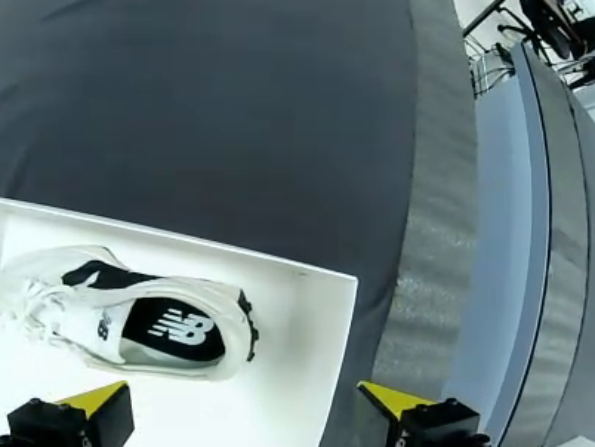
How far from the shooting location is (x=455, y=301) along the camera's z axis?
15.22 inches

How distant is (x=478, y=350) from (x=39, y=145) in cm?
68.6

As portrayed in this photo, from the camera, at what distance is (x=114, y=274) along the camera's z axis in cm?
23.8

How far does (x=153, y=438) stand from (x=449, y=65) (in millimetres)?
706

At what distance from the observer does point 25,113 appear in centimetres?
28.6

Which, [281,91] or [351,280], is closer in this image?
[351,280]

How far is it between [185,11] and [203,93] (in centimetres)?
16.3

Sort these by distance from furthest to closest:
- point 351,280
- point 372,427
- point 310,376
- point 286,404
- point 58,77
point 58,77, point 286,404, point 310,376, point 351,280, point 372,427

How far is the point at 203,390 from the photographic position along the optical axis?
0.291 m

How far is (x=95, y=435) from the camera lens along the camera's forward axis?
57 millimetres

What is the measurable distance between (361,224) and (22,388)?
471 millimetres

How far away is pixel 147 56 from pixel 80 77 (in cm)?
9.5

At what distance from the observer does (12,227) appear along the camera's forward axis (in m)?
0.263

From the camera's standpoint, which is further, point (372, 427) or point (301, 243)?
point (301, 243)

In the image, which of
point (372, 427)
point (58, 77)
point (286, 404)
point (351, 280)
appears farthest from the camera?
point (58, 77)

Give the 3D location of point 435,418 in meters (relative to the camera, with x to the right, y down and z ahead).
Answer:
(0.042, 0.052, 0.070)

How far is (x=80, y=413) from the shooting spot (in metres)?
0.058

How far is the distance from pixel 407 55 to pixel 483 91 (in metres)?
0.174

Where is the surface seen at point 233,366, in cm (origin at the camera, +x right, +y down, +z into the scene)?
(-4.6, 10.6, 21.2)

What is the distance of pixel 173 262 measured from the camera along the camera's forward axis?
306 mm

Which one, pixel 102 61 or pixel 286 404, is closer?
pixel 286 404

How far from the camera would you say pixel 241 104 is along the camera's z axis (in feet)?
1.152

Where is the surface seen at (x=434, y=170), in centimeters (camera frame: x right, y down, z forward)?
(19.1, -7.7, 40.4)
